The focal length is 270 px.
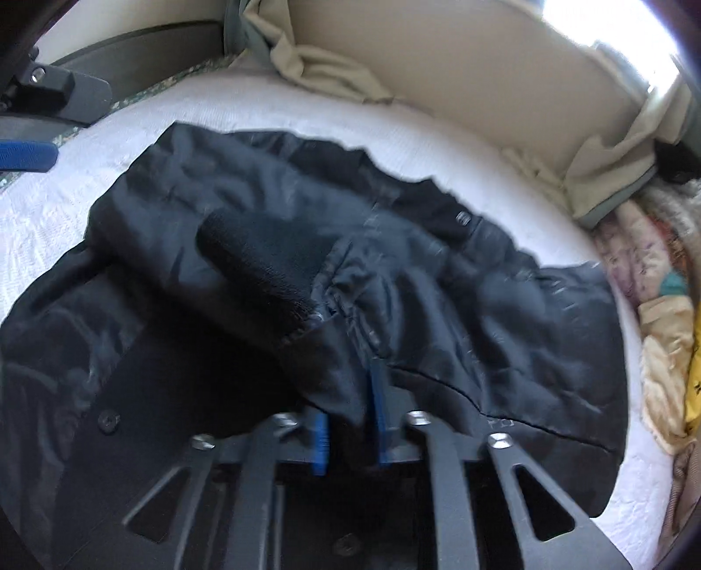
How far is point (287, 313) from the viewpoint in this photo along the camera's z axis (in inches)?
3.85

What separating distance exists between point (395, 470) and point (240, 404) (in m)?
0.09

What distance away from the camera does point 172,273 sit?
0.13 metres

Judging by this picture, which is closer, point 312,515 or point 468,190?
point 312,515

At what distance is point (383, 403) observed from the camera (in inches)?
3.39

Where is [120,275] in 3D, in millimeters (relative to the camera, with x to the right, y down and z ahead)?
(-157, -17, 138)

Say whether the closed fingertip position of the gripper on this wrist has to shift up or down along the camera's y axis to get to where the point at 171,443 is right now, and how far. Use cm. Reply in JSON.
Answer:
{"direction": "down", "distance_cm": 3.8}

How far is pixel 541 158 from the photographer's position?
1.946 ft

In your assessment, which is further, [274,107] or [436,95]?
[436,95]

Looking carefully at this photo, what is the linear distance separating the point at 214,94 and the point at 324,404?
718 mm

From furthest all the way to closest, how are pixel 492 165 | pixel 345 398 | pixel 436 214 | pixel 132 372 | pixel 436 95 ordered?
1. pixel 436 95
2. pixel 492 165
3. pixel 436 214
4. pixel 132 372
5. pixel 345 398

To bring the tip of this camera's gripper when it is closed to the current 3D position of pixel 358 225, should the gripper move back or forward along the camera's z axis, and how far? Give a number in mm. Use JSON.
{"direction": "forward", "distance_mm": 59}

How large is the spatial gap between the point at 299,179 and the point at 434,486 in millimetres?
223

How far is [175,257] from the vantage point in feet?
0.43

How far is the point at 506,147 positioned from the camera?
627 mm

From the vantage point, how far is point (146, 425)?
0.340 feet

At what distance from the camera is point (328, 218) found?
19.0 cm

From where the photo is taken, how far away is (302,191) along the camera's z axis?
0.20 m

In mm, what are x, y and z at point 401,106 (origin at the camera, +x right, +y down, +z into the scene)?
(155, -553, 617)

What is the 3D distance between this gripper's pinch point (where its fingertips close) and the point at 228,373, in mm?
65

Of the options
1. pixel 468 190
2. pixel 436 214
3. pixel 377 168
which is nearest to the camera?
pixel 436 214

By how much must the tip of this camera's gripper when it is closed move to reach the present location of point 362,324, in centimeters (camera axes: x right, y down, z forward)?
(0.6, -2.5, 0.2)

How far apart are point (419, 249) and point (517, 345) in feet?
0.32

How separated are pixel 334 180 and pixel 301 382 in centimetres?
22.6

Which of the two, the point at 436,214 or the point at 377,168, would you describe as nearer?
the point at 436,214

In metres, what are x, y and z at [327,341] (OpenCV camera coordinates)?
(-0.007, 0.015, 0.098)
